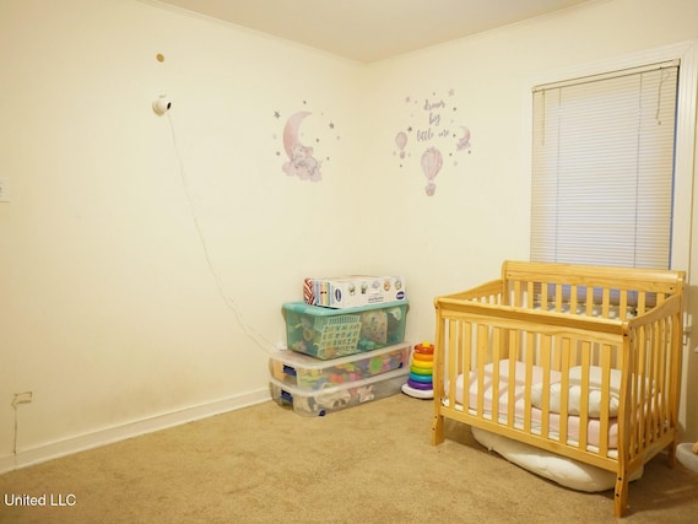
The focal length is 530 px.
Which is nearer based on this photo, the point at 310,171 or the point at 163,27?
the point at 163,27

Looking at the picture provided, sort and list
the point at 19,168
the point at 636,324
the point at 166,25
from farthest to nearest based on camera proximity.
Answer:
the point at 166,25, the point at 19,168, the point at 636,324

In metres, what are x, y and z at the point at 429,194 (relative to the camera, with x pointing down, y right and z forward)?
(-0.44, 0.53, 3.40)

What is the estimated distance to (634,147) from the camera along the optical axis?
2.52 m

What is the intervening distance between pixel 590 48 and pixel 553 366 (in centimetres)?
165

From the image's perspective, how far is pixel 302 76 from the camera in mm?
3351

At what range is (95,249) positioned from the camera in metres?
2.57

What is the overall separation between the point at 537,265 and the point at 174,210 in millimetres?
1961

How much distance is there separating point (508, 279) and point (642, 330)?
0.95 m

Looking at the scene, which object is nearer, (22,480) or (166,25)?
(22,480)

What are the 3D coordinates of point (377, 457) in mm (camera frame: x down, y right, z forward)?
(912, 133, 2457)

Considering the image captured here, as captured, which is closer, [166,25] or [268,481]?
[268,481]

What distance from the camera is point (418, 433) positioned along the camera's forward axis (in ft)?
8.90

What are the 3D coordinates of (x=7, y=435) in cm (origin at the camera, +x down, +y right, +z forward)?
(76, -151, 236)

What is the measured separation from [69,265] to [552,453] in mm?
2329

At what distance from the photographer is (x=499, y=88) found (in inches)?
118

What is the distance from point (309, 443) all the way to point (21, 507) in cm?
120

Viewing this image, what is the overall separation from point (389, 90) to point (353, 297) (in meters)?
1.47

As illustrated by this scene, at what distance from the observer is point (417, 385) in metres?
3.25

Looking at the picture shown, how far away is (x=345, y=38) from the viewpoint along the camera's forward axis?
3.20 m

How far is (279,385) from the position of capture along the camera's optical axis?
10.3 feet

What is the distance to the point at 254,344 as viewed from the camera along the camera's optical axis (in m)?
3.23

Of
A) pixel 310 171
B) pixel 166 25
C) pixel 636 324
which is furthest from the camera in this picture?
pixel 310 171
